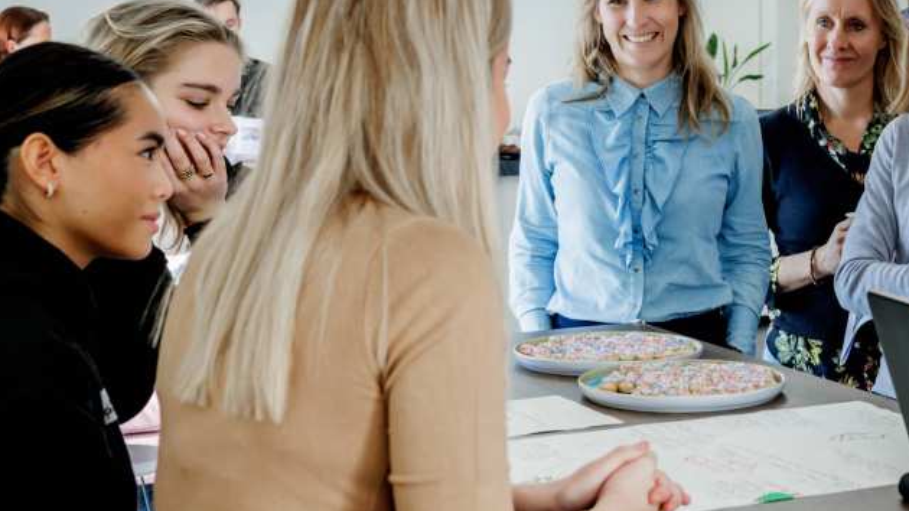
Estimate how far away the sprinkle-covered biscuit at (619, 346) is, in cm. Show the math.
Endpoints: (515, 348), (700, 343)
Actual size ≈ 33.2 cm
Apparent size = √((700 − 515)² + (348 − 343)²) = 185 px
Focal length ≈ 1250 px
Depth = focal length × actual size ÷ apparent size = 1250 × 33.2 ÷ 185 = 224.3 cm
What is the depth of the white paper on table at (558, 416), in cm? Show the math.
Endpoints: (507, 433), (623, 421)
Actual size ≈ 17.2 cm
Apparent size = √((623 − 507)² + (433 − 421)²) = 117 px
Depth = focal length × actual size ÷ apparent size = 1250 × 17.2 ÷ 117 = 183.8 cm
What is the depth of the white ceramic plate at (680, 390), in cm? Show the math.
Endpoints: (578, 385), (784, 385)
Actual size ≈ 30.7 cm
Apparent size = 784 − 578 = 206 px
Depth = focal length × actual size ÷ apparent size = 1250 × 30.7 ÷ 206 = 186.3 cm
